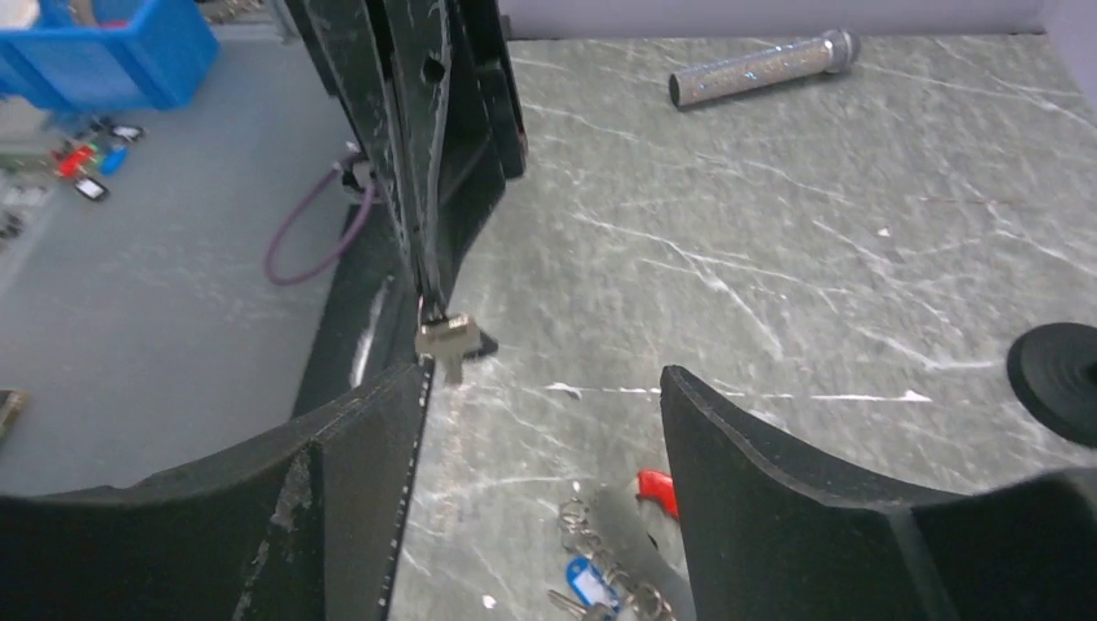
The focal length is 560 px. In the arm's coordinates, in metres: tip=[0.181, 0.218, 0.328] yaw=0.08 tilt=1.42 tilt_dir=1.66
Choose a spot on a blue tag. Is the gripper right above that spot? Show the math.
Blue tag: pixel (591, 589)
Spot straight below the gripper: (572, 554)
Error right in the picture ≈ 0.014 m
Error up in the picture ≈ -0.024 m
Picture right, in the arm's axes = (cos(yaw), sin(yaw)) = (cos(0.08), sin(0.08)) = (0.997, 0.080)
Picture up, in the arm's axes = (-sin(yaw), cos(yaw)) = (-0.080, 0.997)
Move = error right × picture right + error up × picture up = 0.014 × (0.997, 0.080) + (-0.024) × (-0.080, 0.997) = (0.016, -0.023) m
Goal = tip + move = (0.181, 0.218) + (0.016, -0.023) = (0.197, 0.195) m
Distance to move = √(0.016² + (-0.023)²) = 0.028 m
Lined up (within 0.02 m)? 0.028 ≥ 0.02, so no
